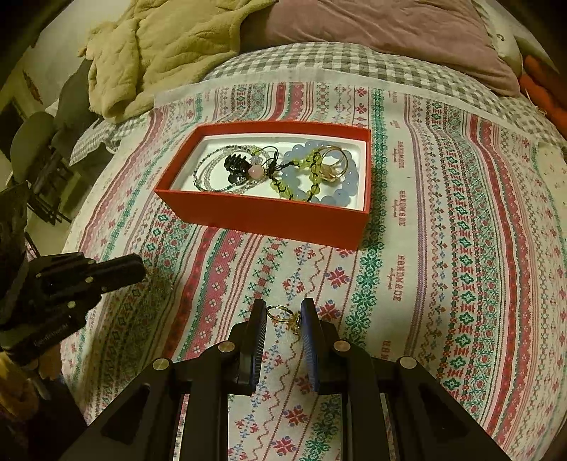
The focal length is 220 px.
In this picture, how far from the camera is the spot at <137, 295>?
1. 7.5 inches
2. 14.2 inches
1
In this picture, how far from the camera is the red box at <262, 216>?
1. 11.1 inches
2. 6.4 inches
2
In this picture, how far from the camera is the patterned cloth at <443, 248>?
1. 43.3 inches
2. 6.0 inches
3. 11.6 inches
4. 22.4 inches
2
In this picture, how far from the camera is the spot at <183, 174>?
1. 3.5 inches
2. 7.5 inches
2
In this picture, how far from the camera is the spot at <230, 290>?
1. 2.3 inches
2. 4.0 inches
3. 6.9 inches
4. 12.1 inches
3
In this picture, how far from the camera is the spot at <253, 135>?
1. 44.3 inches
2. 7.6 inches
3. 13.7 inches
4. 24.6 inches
2
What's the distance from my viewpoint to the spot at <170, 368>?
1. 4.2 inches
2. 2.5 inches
2
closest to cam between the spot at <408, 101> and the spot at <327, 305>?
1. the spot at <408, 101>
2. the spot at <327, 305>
2
